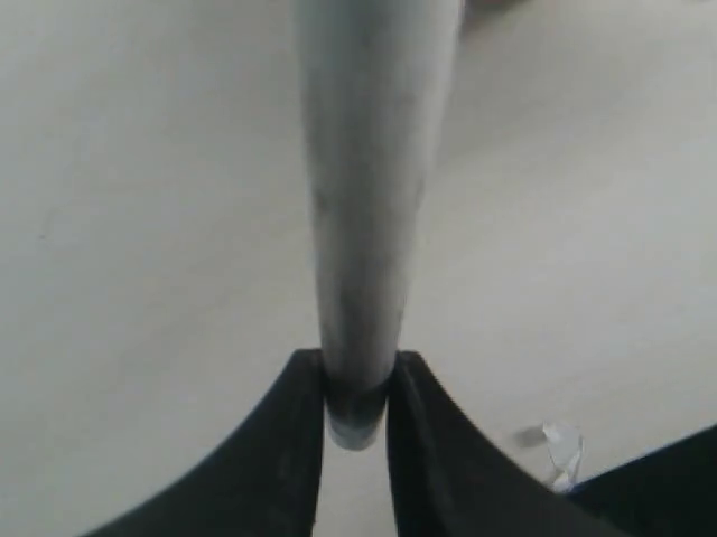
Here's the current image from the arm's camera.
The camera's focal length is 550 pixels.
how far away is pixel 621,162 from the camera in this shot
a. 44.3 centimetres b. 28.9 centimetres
b
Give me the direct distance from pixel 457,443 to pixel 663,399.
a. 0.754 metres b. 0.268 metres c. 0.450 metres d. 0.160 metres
b
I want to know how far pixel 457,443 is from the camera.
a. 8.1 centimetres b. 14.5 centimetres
a
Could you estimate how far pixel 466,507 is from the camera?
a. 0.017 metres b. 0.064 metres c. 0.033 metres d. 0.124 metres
b
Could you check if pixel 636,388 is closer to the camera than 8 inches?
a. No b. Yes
a
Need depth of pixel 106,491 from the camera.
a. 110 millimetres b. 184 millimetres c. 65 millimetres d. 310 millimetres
d
